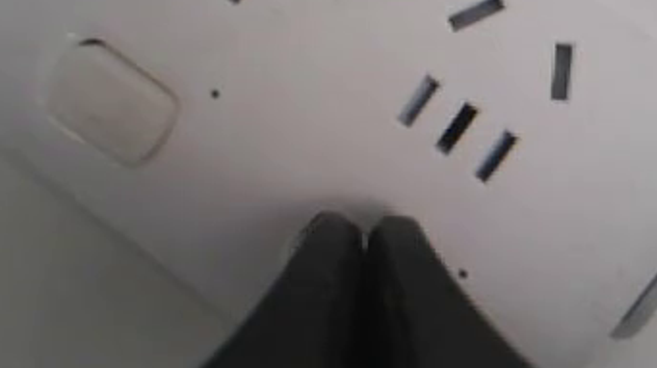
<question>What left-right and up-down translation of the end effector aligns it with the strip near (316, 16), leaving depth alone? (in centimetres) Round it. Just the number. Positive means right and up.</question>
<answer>(-1, 4)</answer>
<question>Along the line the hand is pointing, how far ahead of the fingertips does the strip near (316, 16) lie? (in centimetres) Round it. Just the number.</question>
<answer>2</answer>
